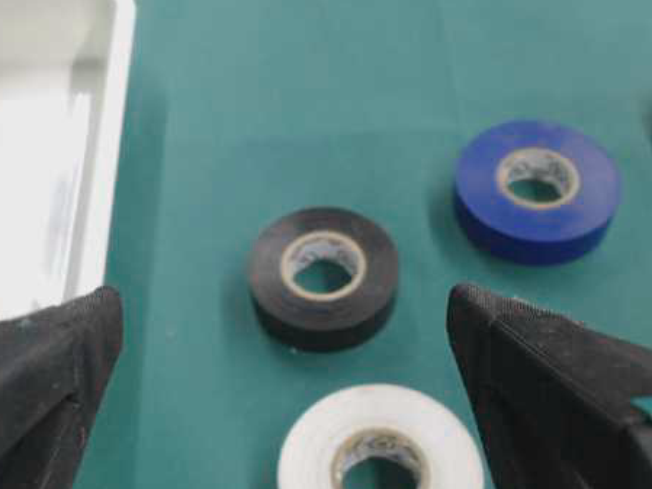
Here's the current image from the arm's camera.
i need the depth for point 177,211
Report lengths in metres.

Depth: 0.455m.

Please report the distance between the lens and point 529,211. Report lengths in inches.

That's 16.8in.

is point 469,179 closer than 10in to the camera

no

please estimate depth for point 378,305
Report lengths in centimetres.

Close to 39.7cm.

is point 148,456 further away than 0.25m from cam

yes

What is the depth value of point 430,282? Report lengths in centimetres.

About 42.6cm from the camera.

